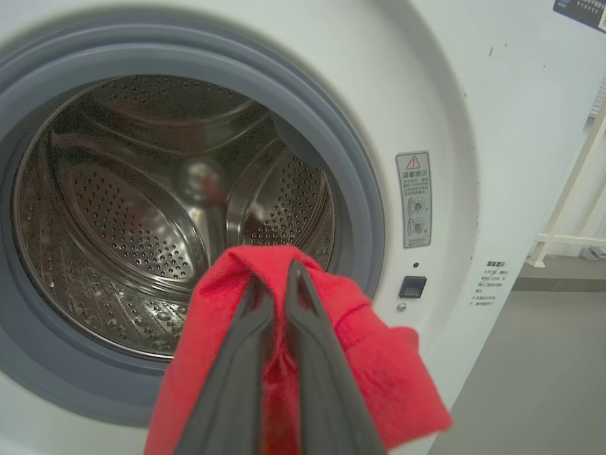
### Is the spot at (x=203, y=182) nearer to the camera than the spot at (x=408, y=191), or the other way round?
The spot at (x=408, y=191)

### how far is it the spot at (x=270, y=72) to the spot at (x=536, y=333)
126.5 cm

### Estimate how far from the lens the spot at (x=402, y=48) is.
19.2 cm

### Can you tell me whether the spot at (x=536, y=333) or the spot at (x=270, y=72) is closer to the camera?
The spot at (x=270, y=72)

